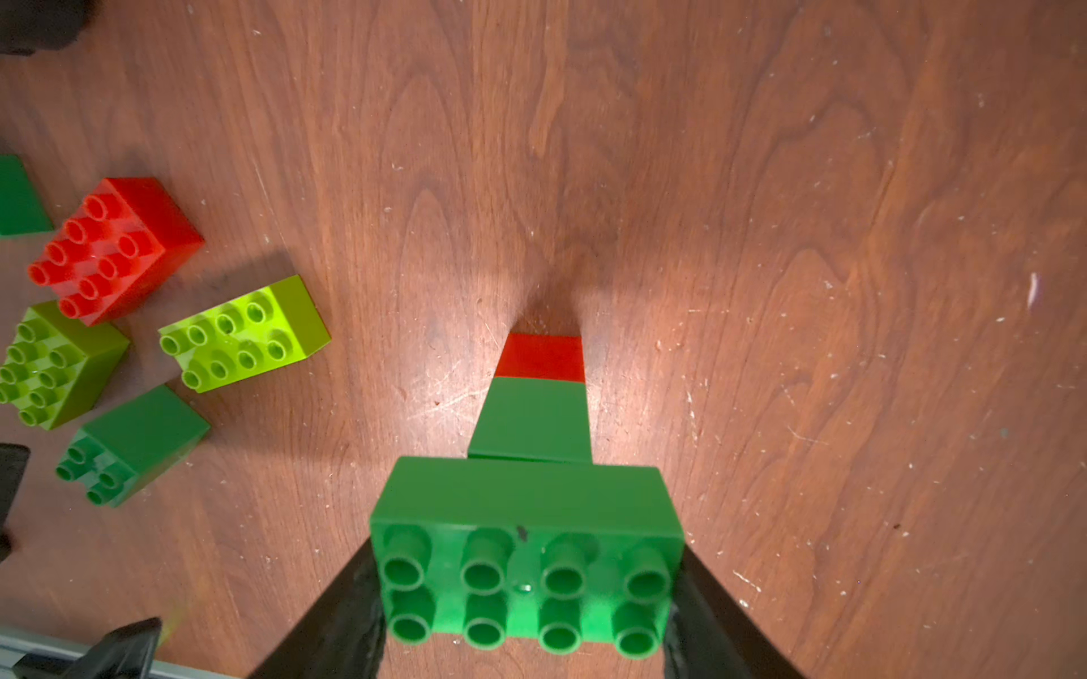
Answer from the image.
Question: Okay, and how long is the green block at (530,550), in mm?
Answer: 63 mm

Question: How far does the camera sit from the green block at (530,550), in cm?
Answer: 7.7 cm

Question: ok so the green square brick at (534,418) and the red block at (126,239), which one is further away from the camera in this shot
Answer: the red block

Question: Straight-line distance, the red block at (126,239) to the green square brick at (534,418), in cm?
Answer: 17.8 cm

